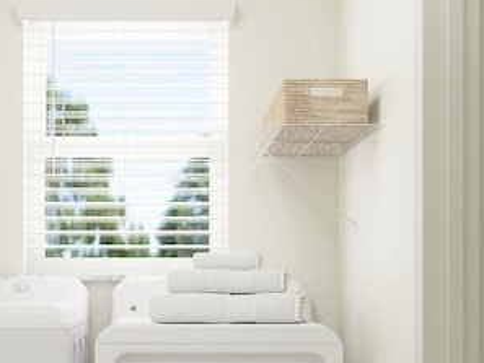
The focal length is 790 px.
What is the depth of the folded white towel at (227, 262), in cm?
239.6
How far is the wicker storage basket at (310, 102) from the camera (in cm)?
219.7
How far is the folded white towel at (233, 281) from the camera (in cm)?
224.8
